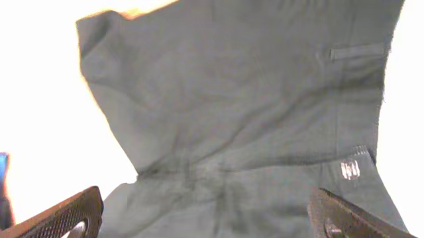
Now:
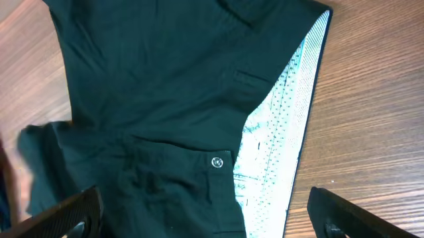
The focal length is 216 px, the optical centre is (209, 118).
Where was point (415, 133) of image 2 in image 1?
out of view
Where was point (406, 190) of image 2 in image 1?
out of view
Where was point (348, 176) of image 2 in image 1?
out of view
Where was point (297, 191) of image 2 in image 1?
out of view
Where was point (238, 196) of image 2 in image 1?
out of view
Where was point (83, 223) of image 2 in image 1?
on the gripper
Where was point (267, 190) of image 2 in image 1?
out of view
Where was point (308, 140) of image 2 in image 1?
hidden
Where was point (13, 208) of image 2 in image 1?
out of view
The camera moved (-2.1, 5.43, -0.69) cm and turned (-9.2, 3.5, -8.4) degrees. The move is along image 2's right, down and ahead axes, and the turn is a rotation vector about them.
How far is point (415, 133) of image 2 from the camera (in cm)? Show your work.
Same point in image 1: out of view, so can't triangulate
Depth by eye ~ 22.2 cm
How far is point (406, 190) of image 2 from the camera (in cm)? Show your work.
Same point in image 1: out of view, so can't triangulate
Depth by eye ~ 22.8 cm
